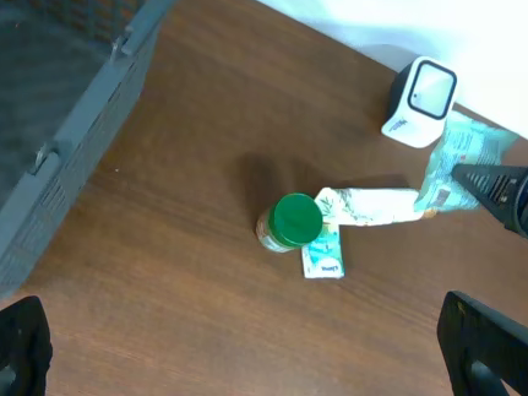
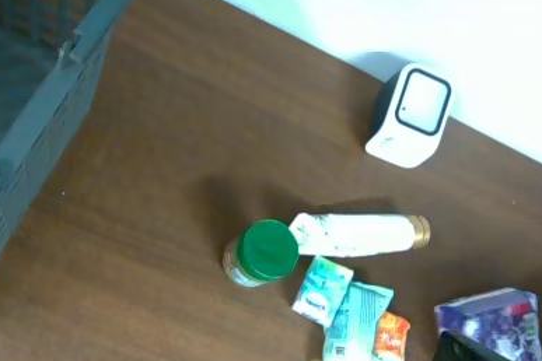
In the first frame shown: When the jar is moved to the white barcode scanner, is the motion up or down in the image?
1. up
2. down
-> 1
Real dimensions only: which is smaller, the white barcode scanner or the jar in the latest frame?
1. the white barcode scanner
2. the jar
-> 2
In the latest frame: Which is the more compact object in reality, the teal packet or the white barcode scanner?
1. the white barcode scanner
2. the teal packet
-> 2
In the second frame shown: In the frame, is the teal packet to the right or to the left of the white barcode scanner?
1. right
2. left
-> 2
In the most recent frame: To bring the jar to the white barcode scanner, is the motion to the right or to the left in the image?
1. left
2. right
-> 2
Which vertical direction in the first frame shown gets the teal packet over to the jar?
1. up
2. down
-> 2
